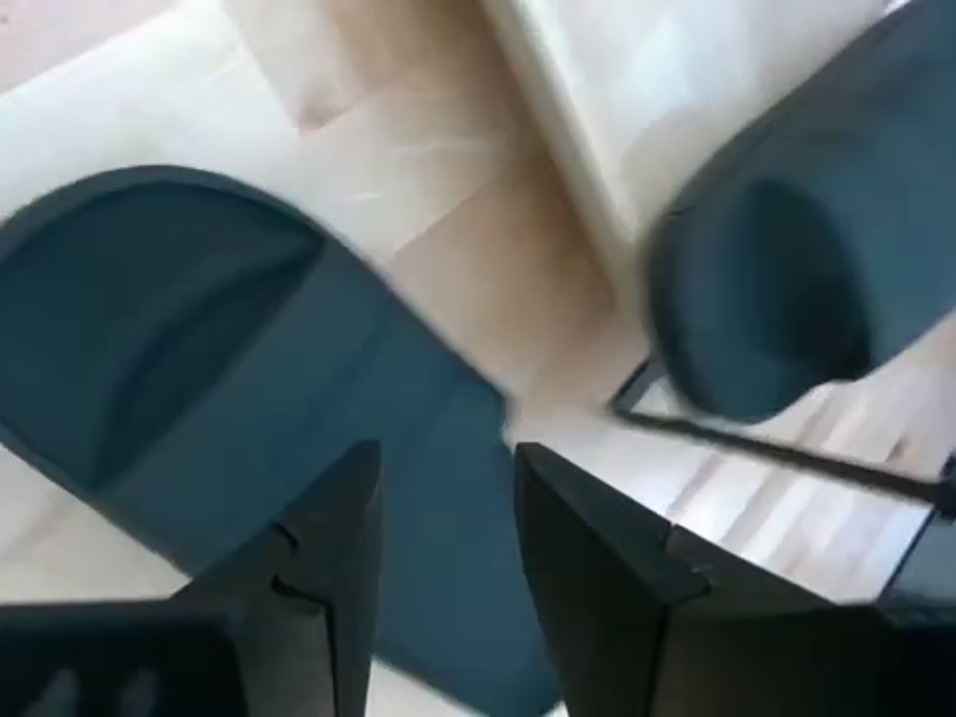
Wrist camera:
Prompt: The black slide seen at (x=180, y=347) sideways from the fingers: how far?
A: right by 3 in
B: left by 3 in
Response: B

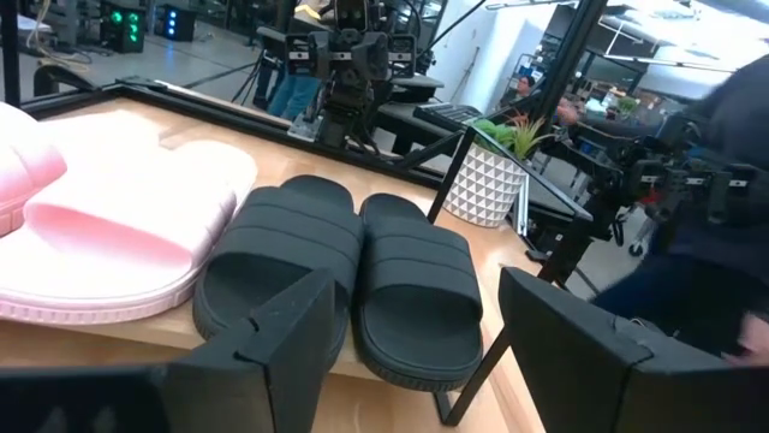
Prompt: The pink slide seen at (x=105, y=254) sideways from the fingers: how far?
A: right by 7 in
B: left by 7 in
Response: B

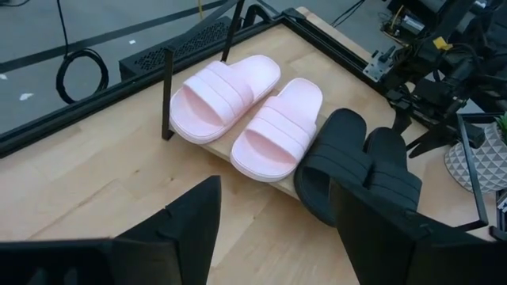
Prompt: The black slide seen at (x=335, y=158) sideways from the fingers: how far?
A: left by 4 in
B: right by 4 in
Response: B

